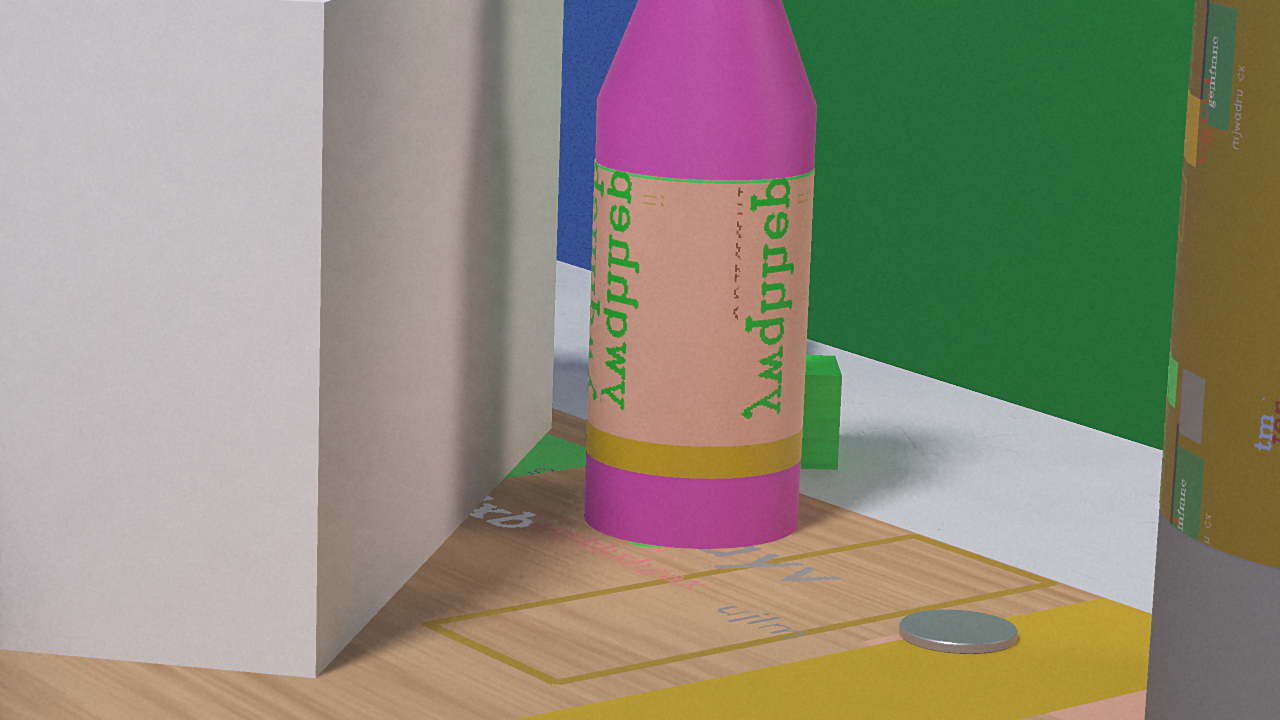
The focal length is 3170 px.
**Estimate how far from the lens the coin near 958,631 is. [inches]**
23.5 in

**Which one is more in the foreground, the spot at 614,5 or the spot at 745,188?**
the spot at 745,188

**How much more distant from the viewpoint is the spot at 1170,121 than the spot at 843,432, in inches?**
11.8 in

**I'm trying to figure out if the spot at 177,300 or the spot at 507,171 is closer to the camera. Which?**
the spot at 177,300

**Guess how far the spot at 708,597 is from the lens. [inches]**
24.4 in

